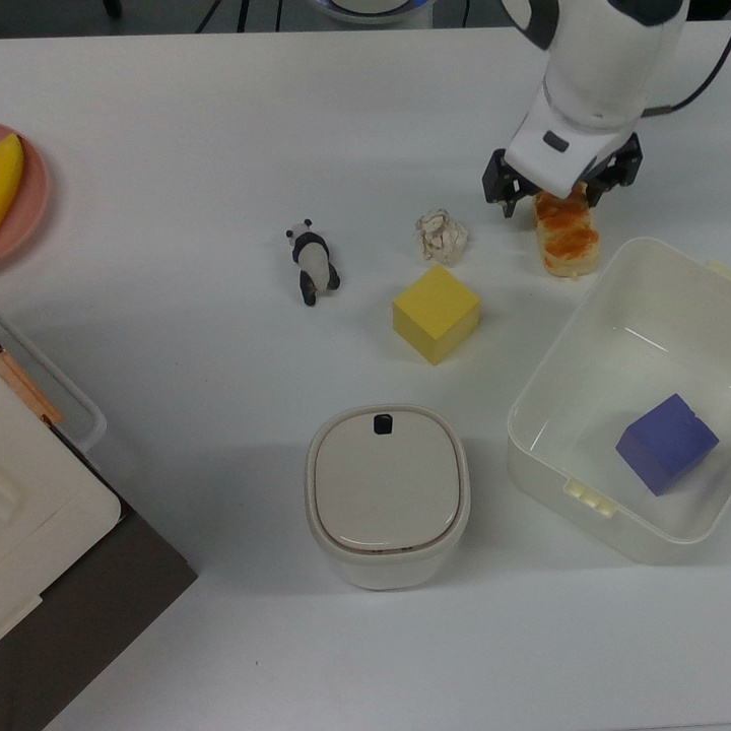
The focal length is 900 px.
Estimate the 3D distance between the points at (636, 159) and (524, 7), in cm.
22.4
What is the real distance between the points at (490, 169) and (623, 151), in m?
0.13
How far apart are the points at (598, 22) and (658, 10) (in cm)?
4.1
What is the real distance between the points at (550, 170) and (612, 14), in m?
0.15
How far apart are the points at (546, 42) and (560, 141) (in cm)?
8.0
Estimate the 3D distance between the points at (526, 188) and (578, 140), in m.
0.14
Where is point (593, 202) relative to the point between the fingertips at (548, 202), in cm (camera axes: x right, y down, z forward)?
4.6, 0.1, -0.4
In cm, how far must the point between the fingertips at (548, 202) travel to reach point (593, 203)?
4.7
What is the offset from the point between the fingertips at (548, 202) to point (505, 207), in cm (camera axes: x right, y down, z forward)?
-4.7, 0.9, -2.1
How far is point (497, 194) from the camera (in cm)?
88.5
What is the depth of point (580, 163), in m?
0.74
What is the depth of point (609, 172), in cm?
91.1
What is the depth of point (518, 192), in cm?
88.9
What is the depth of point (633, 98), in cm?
69.9
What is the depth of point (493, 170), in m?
0.87
